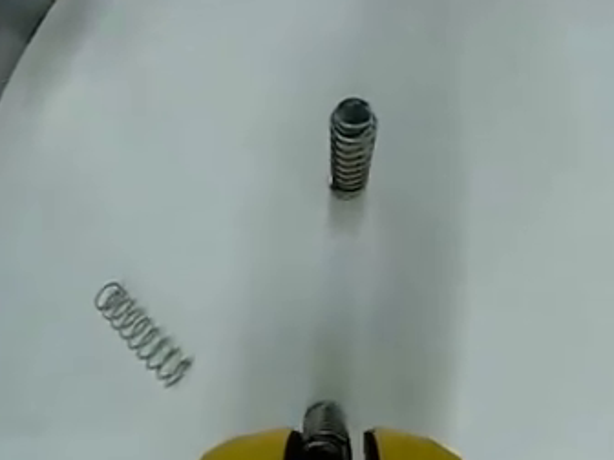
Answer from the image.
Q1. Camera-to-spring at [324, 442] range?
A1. 9.7 centimetres

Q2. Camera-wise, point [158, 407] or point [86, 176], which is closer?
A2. point [158, 407]

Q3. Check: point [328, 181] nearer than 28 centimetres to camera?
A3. yes

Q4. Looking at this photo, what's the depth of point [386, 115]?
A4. 18.3 centimetres

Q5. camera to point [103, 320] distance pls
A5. 16.2 centimetres

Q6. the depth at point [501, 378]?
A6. 14.5 centimetres

